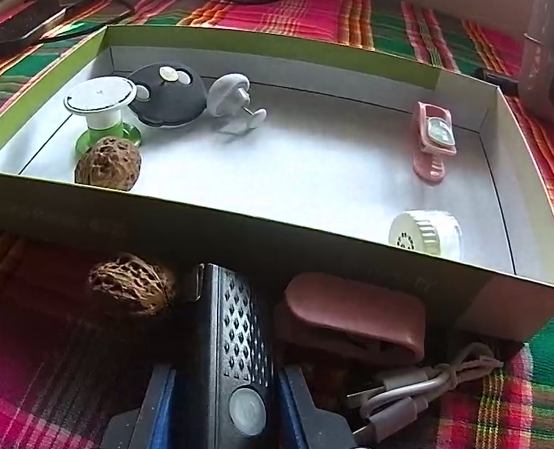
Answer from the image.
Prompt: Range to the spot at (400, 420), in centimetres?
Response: 11.4 centimetres or so.

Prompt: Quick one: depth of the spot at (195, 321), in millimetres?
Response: Roughly 110 millimetres from the viewpoint.

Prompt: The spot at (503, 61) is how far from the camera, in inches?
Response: 14.5 inches or so.

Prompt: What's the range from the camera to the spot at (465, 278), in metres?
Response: I'd estimate 0.127 metres.

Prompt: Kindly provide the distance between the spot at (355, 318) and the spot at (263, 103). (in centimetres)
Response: It comes to 15.0 centimetres.

